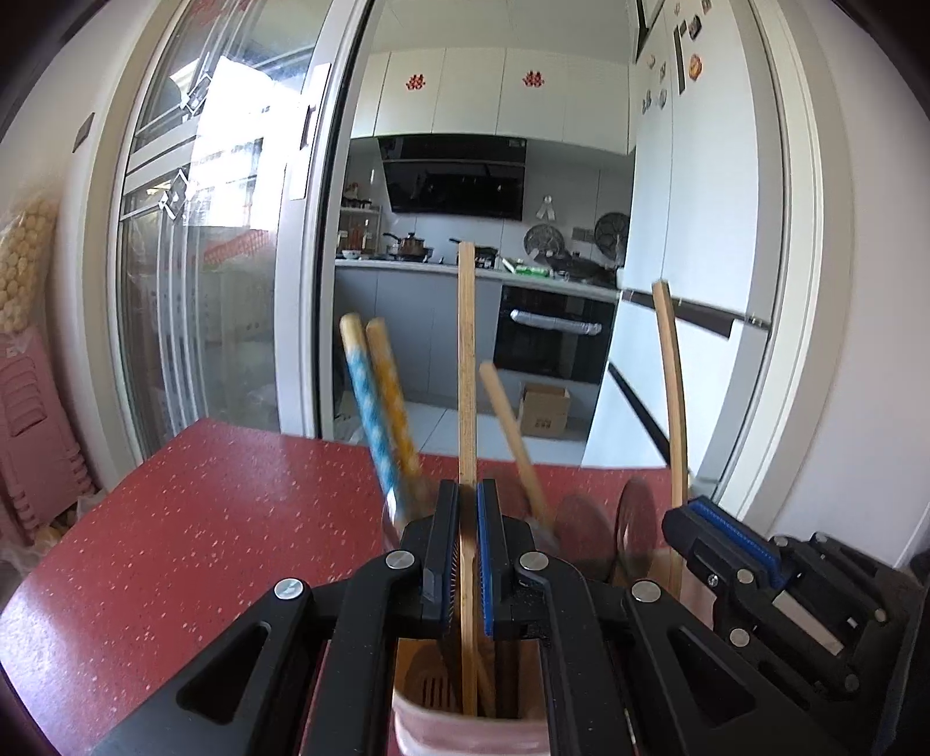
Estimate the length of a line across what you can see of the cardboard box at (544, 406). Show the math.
Actual size: about 26.2 cm
Opposite edges: (541, 436), (547, 384)
Size in the image = sqrt((547 - 541)^2 + (436 - 384)^2) = 52 px
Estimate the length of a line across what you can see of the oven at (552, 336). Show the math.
Actual size: about 43.8 cm
Opposite edges: (547, 377), (559, 294)
Size in the image = sqrt((559 - 547)^2 + (377 - 294)^2) = 84 px
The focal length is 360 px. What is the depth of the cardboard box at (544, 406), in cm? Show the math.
Depth = focal length * actual size / size in the image = 360 * 26.2 / 52 = 181.4 cm
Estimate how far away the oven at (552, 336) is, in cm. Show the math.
Depth = focal length * actual size / size in the image = 360 * 43.8 / 84 = 187.7 cm
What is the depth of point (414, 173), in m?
1.936
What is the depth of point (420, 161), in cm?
181.9
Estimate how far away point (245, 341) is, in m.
0.550
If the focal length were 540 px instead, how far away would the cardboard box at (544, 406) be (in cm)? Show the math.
Depth = focal length * actual size / size in the image = 540 * 26.2 / 52 = 272.1 cm
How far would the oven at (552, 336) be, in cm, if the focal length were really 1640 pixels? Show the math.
Depth = focal length * actual size / size in the image = 1640 * 43.8 / 84 = 855.1 cm
